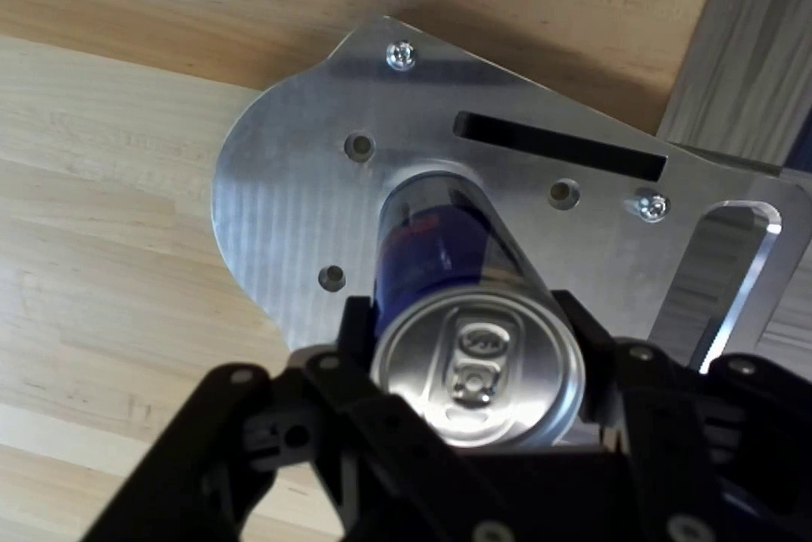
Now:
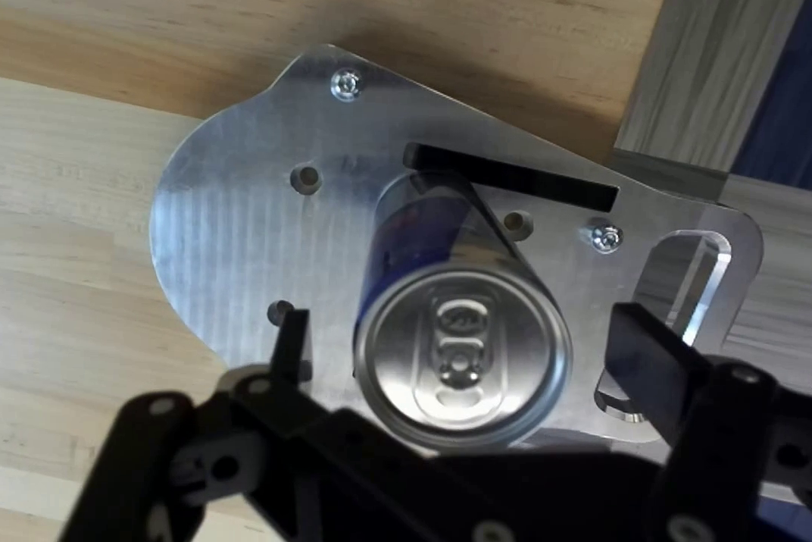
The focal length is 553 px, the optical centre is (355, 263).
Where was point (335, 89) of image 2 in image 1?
[390, 59]
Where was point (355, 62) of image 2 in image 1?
[410, 33]
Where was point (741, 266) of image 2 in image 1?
[791, 237]
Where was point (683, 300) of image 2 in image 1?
[732, 272]
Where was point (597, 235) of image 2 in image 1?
[643, 205]
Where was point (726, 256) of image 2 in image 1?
[775, 227]
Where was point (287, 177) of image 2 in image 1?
[341, 144]
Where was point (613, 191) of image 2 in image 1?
[661, 160]
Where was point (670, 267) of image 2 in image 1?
[718, 237]
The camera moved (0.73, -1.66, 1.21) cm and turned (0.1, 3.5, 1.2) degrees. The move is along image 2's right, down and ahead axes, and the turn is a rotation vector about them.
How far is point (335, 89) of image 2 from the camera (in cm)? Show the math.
In image 1: (390, 59)
Lens distortion: small
Corrected for the turn = (390, 59) rotated by (-0.1, -3.5, -1.2) degrees = (352, 60)
Disparity in y = 60 - 89 = -29 px
Pixels from centre = 60 - 263 = -203 px
Depth = (focal length × move down - pixels from centre × move ahead) / disparity = (553 × (-1.66) - (-203) × 1.21) / (-29) = (-917.98 - (-245.63)) / (-29) = -672.35 / (-29) = 23.2 cm
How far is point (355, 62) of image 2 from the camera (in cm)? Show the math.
In image 1: (410, 33)
Lens distortion: small
Corrected for the turn = (410, 33) rotated by (-0.1, -3.5, -1.2) degrees = (371, 34)
Disparity in y = 34 - 62 = -28 px
Pixels from centre = 34 - 263 = -229 px
Depth = (focal length × move down - pixels from centre × move ahead) / disparity = (553 × (-1.66) - (-229) × 1.21) / (-28) = (-917.98 - (-277.09)) / (-28) = -640.89 / (-28) = 22.9 cm
